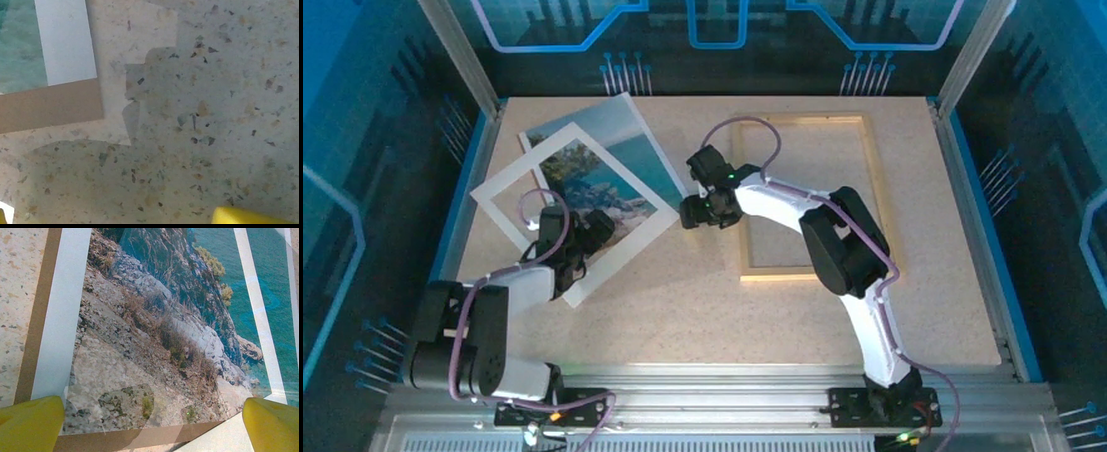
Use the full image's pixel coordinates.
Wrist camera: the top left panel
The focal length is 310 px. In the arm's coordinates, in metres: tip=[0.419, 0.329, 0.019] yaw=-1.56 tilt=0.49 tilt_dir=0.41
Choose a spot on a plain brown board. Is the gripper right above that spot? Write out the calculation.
Plain brown board: pixel (40, 109)
Where the gripper would land: (111, 215)
Error right in the image ≈ -0.023 m
Error up in the image ≈ 0.034 m
Image right, in the arm's axes = (cos(yaw), sin(yaw)) = (cos(-1.56), sin(-1.56)) = (0.011, -1.000)
Image up, in the arm's axes = (-sin(yaw), cos(yaw)) = (1.000, 0.011)
Move = error right · image right + error up · image up = -0.023 · (0.011, -1.000) + 0.034 · (1.000, 0.011) = (0.034, 0.023) m
Goal = tip + move = (0.419, 0.329) + (0.034, 0.023) = (0.453, 0.352) m
Distance to move = √(0.034² + 0.023²) = 0.041 m
Lined up (within 0.02 m)? 0.041 ≥ 0.02, so no
